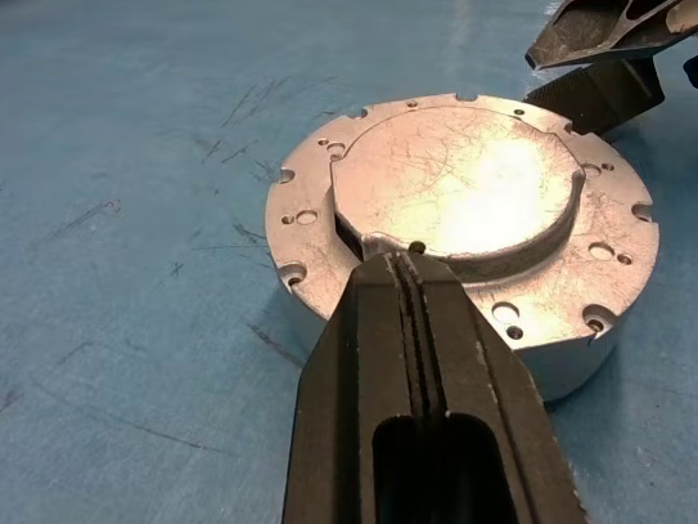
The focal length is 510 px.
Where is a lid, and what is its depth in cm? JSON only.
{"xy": [456, 179], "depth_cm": 12.2}
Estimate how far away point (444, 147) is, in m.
0.132
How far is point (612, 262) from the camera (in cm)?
11.0
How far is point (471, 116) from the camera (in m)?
0.141
